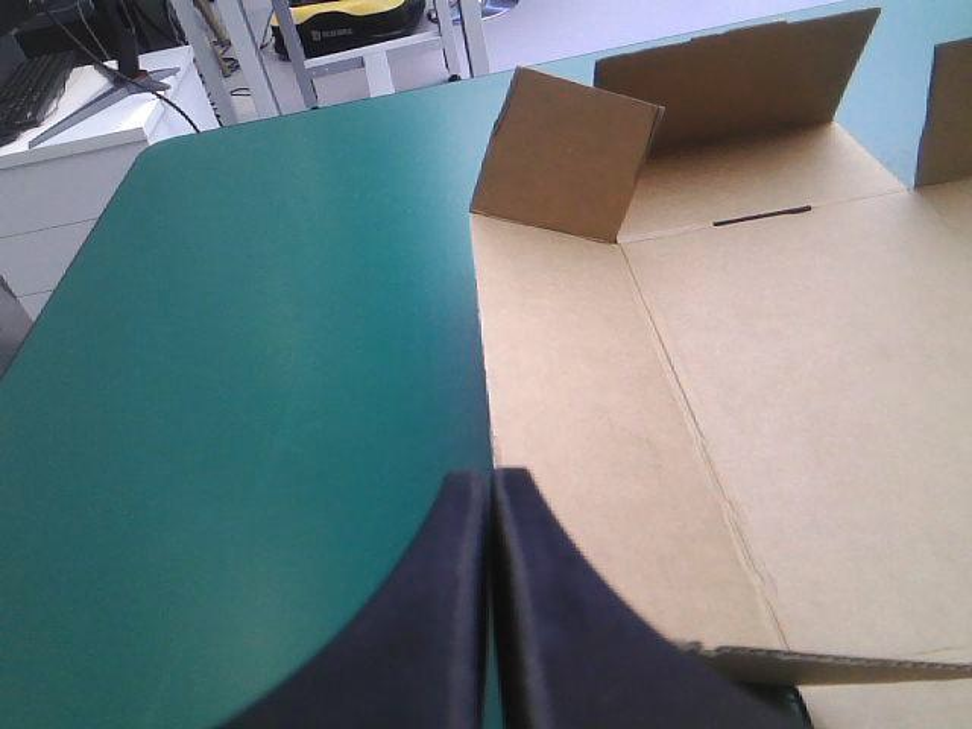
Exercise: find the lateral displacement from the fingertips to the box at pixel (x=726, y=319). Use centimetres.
right 13.3
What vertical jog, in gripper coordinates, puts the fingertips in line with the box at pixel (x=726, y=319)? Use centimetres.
down 6.8
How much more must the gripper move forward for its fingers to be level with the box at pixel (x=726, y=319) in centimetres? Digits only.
27.7
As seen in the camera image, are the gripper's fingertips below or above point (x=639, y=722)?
above
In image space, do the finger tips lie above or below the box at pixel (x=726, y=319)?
below
